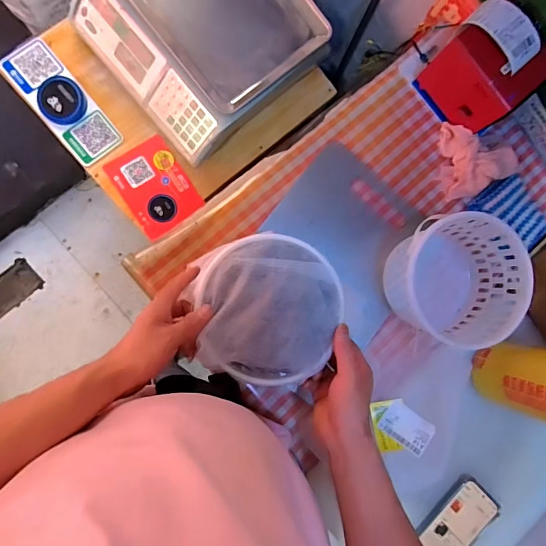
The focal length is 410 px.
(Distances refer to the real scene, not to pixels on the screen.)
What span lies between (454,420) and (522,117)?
19.73 inches

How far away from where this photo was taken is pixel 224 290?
1.538 feet

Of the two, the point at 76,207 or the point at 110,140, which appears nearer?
the point at 110,140

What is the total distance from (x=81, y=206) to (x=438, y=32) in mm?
1139

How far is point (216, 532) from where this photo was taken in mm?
262

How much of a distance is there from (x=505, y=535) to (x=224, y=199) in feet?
2.19

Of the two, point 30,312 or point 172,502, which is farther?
point 30,312

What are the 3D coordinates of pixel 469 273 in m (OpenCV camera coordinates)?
(0.308, 0.001, 0.641)

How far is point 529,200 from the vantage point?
2.178ft

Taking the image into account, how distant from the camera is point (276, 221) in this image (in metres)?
0.61

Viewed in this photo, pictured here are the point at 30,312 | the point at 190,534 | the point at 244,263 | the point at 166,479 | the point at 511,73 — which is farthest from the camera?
the point at 30,312

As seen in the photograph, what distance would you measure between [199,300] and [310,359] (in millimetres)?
144

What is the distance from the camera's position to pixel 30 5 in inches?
40.62

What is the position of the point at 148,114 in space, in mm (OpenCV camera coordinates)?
(-219, -279, 739)

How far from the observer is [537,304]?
0.66 meters

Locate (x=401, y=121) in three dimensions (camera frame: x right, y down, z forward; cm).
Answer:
(20.5, -24.2, 65.8)

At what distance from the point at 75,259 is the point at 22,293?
0.624 feet

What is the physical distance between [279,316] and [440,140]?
420 millimetres

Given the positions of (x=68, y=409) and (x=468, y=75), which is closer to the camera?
(x=68, y=409)

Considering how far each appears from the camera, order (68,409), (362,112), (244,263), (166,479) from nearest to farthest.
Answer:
(166,479)
(68,409)
(244,263)
(362,112)

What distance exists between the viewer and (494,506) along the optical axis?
600mm

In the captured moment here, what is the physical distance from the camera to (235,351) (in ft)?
1.51

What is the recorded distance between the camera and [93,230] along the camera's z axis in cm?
136.1
